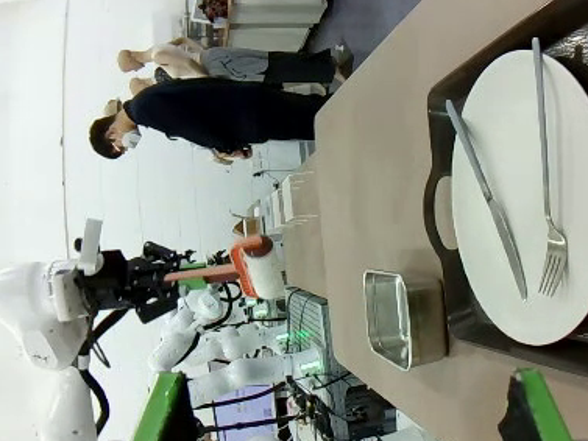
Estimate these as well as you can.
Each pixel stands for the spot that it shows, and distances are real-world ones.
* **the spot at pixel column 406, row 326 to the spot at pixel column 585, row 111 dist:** 407 mm.
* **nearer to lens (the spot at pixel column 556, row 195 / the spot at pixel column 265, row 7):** The spot at pixel column 556, row 195.
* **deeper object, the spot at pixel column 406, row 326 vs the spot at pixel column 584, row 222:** The spot at pixel column 406, row 326.
